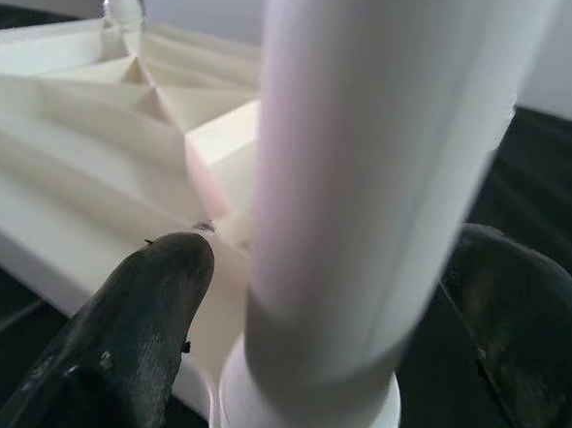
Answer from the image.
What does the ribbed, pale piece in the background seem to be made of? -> Molded plastic
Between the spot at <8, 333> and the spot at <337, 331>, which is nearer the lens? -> The spot at <337, 331>
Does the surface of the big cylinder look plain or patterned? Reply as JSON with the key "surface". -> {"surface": "plain"}
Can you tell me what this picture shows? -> A smooth white cylinder stands upright between two dark gripper fingers, with a cream-coloured ribbed piece lying behind it on a dark surface.
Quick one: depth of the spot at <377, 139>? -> ~53 mm
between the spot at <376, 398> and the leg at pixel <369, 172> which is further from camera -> The spot at <376, 398>
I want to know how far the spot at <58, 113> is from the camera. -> ~304 mm
